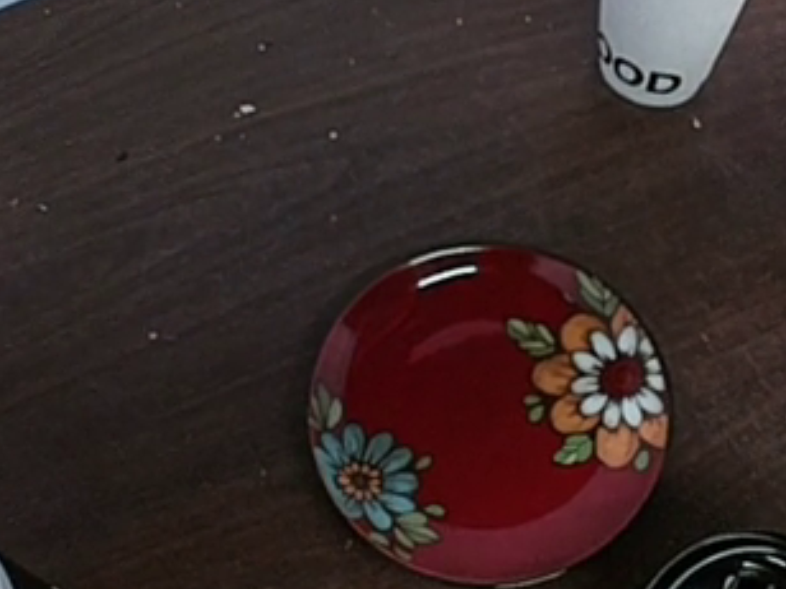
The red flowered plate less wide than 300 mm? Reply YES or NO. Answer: YES
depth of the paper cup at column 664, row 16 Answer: approx. 404 mm
